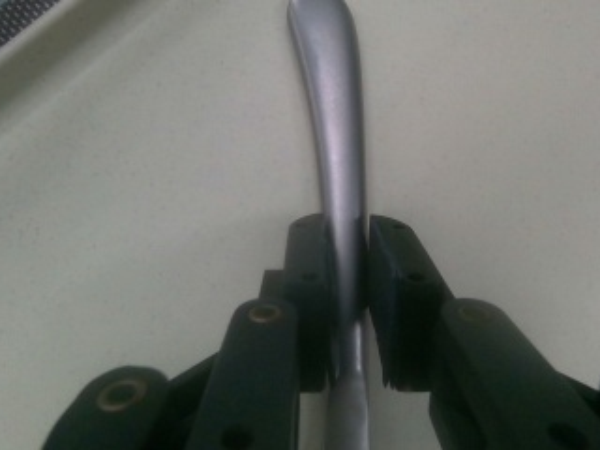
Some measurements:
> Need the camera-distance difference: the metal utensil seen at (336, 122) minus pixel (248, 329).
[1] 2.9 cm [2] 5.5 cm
1
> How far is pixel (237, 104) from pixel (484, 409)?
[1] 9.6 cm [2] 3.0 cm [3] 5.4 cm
1
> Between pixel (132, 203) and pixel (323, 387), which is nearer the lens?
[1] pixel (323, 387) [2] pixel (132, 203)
1
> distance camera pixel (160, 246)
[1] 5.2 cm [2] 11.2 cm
2
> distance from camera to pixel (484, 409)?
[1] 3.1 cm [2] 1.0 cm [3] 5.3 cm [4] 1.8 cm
3
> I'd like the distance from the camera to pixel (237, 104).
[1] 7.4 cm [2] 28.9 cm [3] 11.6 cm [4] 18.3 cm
3
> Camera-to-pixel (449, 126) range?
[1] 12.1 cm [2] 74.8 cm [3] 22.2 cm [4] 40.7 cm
1
